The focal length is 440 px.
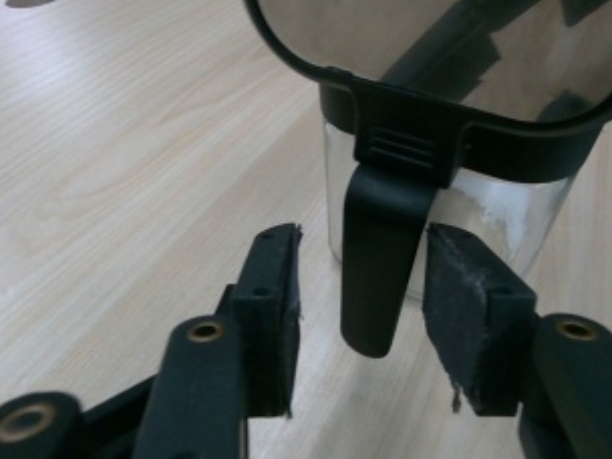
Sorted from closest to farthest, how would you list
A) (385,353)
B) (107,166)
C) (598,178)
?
1. (385,353)
2. (598,178)
3. (107,166)

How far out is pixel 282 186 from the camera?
0.208 m

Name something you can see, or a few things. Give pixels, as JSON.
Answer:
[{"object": "black-lidded clear jar", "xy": [445, 202]}]

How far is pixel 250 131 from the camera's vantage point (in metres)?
0.239

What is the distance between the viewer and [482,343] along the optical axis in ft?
0.229

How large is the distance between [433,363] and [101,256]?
0.138 m

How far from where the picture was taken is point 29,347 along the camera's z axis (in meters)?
0.159

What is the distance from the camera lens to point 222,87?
0.272m

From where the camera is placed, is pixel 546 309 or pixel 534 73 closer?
pixel 534 73

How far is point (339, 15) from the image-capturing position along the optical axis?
80mm

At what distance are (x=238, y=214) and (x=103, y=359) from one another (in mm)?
78

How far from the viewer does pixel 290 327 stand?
83 millimetres

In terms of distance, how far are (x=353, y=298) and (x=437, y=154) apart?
0.136ft

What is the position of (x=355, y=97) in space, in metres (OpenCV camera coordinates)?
(0.011, -0.028, 0.093)

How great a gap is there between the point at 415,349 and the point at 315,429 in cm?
4.3

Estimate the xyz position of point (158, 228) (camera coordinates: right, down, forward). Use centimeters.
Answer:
(-6.4, 0.0, 19.4)

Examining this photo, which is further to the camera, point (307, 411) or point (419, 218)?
point (307, 411)

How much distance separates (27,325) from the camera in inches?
6.49
